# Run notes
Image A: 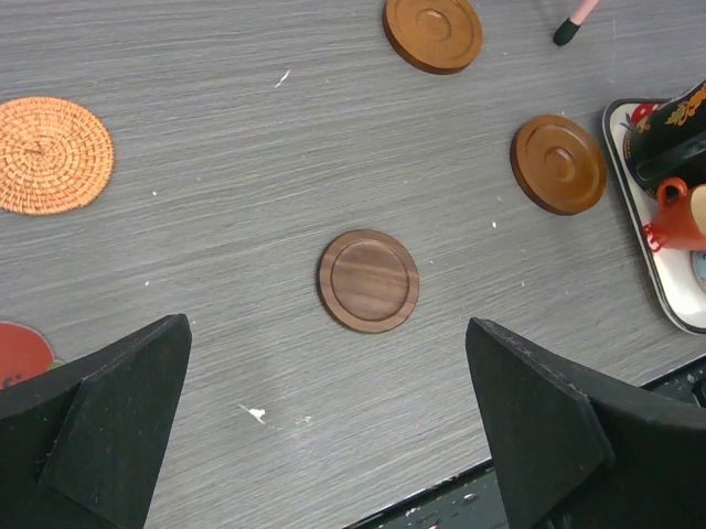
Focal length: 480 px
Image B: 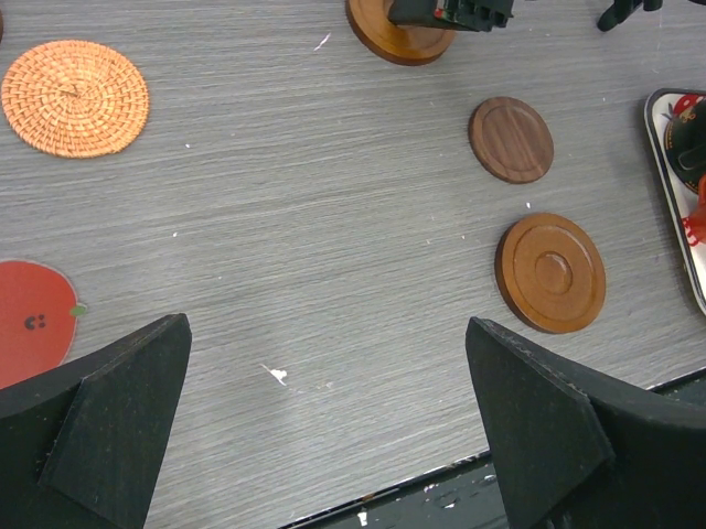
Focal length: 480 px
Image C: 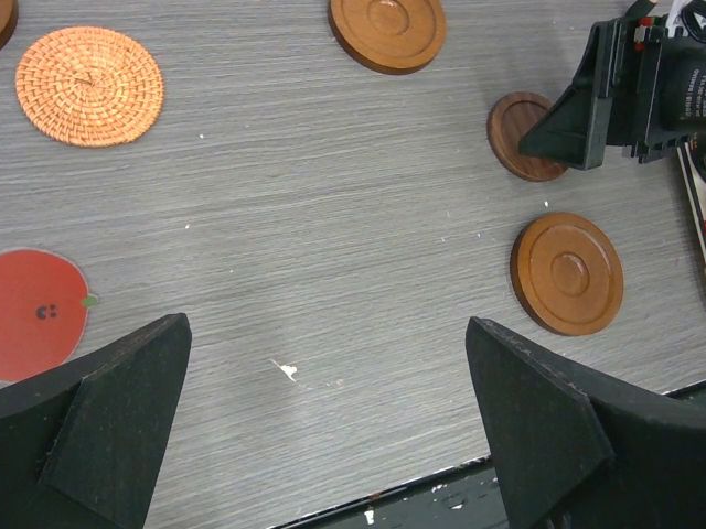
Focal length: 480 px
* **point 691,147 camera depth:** 19.5 in
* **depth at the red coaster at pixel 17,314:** 11.7 in
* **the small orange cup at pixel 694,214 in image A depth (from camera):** 18.3 in
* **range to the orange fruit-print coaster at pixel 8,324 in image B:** 11.7 in
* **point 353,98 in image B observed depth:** 16.6 in
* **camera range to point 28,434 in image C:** 2.7 in
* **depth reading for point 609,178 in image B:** 19.3 in
